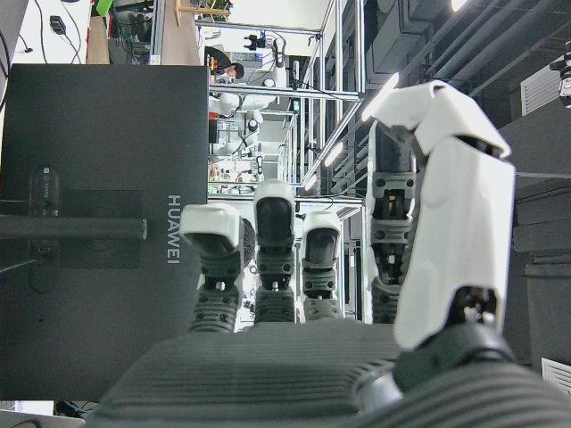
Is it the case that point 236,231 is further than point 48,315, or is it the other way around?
point 48,315

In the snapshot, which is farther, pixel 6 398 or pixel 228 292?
pixel 6 398

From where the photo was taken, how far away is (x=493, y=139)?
0.107 meters

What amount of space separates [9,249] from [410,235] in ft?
2.215

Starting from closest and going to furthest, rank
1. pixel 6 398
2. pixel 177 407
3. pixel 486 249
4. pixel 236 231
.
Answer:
pixel 486 249, pixel 177 407, pixel 236 231, pixel 6 398

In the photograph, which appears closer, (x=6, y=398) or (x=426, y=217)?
(x=426, y=217)

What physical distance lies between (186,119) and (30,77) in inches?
9.96

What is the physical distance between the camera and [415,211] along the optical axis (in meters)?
0.113

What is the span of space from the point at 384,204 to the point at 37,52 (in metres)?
1.030

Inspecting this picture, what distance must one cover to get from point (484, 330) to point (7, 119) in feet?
2.436

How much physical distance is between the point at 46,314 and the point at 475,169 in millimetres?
674

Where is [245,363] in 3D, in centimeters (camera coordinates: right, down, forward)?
(-1.5, 5.3, 15.0)

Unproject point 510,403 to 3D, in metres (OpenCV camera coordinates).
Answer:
(0.038, 0.032, 0.070)

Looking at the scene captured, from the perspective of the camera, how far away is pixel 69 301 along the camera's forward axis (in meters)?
0.620

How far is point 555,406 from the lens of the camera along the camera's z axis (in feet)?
0.226

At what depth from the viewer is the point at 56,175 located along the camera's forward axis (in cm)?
63.1

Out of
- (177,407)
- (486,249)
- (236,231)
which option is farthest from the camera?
(236,231)

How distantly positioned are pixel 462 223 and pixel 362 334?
9.5 centimetres

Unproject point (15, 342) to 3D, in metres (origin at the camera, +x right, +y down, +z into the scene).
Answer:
(-0.402, 0.187, 0.611)

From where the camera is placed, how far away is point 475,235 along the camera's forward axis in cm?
9.8

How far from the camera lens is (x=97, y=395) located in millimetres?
614

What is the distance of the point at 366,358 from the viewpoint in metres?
0.158

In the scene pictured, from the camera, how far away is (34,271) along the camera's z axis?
619mm
